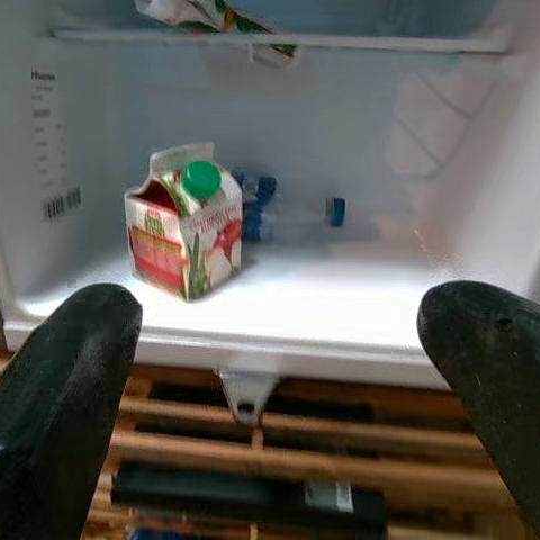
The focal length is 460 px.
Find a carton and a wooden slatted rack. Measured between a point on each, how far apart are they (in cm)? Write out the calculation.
Carton: at (183, 236), depth ≈ 33.5 cm
Wooden slatted rack: at (406, 444), depth ≈ 29.5 cm
Offset across the image ≈ 20.4 cm
Depth offset = 33.5 − 29.5 = 4.0 cm
Straight-line distance = √(offset across the image² + depth offset²) = √(20.4² + 4.0²) = 20.8 cm
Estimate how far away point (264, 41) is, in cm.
35.0
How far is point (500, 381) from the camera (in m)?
0.076
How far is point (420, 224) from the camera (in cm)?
46.6
